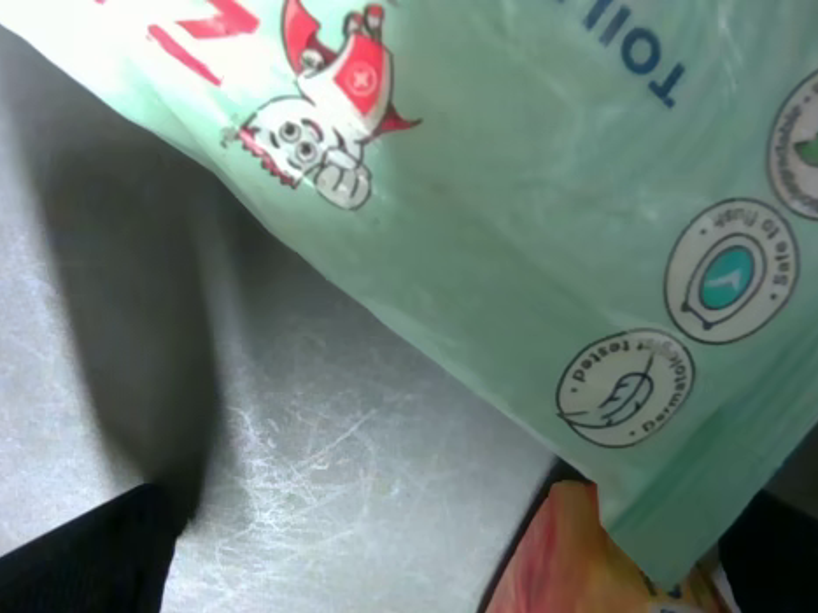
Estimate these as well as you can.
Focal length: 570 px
The teal packet: left or right of the hand? Answer: right
